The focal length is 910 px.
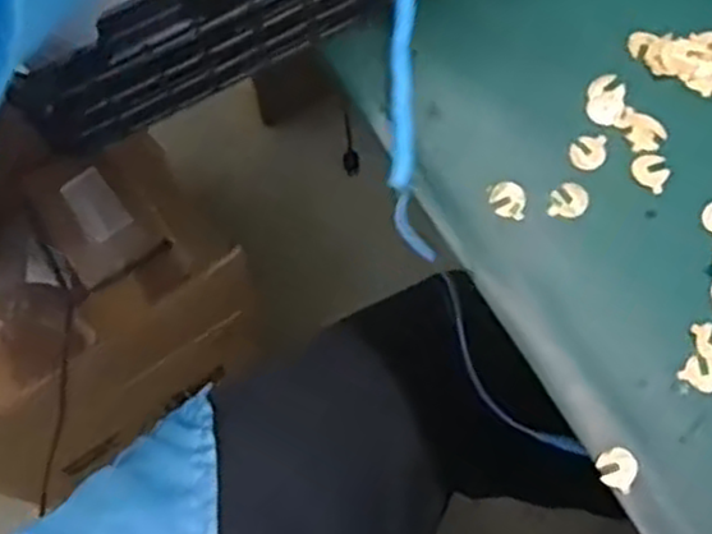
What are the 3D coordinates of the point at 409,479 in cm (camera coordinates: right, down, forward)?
(3.7, 14.6, 62.2)

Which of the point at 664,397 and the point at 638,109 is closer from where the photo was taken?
the point at 664,397

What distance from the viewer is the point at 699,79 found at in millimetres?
478

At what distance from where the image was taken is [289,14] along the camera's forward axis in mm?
470

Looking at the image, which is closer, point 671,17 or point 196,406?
point 671,17

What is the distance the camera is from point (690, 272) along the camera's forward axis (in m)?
0.450

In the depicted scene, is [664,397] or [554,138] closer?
[664,397]

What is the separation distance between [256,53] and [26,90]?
12.4 centimetres

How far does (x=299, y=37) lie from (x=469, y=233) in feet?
0.462

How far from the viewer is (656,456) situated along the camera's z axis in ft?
1.393

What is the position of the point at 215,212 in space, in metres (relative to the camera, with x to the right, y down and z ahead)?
(-0.203, -0.078, 1.311)

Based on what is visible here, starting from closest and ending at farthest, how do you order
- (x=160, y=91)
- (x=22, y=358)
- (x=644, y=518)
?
(x=644, y=518) → (x=160, y=91) → (x=22, y=358)

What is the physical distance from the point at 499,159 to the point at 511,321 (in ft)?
0.283

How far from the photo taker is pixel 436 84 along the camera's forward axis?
48.7 centimetres

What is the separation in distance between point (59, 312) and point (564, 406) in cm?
72.2

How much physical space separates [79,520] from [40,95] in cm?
28.1

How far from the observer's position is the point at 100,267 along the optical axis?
1.107 metres

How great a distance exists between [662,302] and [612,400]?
0.182 ft

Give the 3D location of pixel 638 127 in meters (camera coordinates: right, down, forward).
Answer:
(0.144, -0.071, 0.470)

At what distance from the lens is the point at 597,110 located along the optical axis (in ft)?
1.565

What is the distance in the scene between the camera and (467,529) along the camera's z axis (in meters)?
1.083

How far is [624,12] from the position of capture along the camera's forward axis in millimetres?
492

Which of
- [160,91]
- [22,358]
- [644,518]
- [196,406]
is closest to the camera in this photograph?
[644,518]
